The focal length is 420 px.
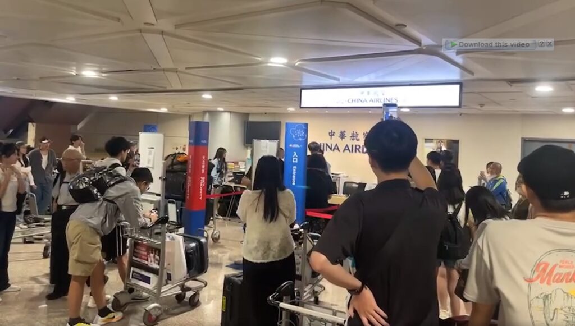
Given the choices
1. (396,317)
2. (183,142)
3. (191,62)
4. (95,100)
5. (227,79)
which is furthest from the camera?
(183,142)

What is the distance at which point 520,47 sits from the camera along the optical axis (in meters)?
2.99

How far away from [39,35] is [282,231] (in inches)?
105

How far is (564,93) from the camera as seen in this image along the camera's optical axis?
528 centimetres

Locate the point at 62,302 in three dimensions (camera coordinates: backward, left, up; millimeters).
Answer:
(-4023, 2169, -1348)

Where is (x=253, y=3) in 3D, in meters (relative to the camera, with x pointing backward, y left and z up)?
(-2.43, 0.20, 0.93)

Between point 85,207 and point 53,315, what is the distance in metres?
1.20

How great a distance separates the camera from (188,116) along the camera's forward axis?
45.1ft

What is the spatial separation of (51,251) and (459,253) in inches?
154

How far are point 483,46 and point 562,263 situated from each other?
7.40 feet

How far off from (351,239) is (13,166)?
4073 mm

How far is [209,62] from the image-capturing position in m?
4.38

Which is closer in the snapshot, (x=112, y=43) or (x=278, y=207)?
(x=278, y=207)

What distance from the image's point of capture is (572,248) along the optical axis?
1181 mm

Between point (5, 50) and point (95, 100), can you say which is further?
point (95, 100)

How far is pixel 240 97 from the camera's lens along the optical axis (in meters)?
7.84

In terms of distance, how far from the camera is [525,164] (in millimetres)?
1298

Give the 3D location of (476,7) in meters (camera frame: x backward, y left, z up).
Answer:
(-2.30, -1.04, 0.86)

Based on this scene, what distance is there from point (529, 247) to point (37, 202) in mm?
8635

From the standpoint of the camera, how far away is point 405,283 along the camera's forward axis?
1.40 m

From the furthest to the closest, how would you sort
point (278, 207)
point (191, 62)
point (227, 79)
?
1. point (227, 79)
2. point (191, 62)
3. point (278, 207)

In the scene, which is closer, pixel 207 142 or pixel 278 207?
pixel 278 207

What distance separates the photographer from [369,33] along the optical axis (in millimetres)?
2955
